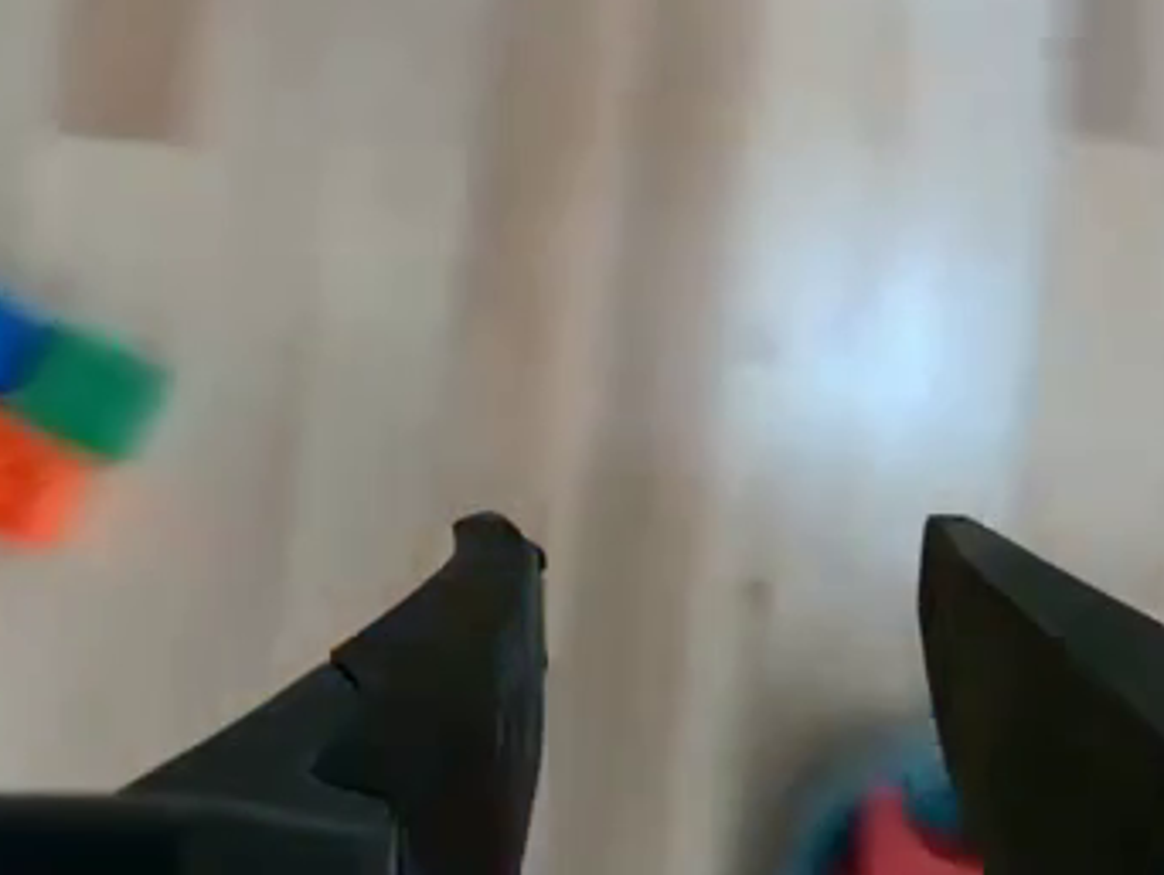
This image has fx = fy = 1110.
Prompt: Quick check: width of the green block?
Response: 3.6 cm

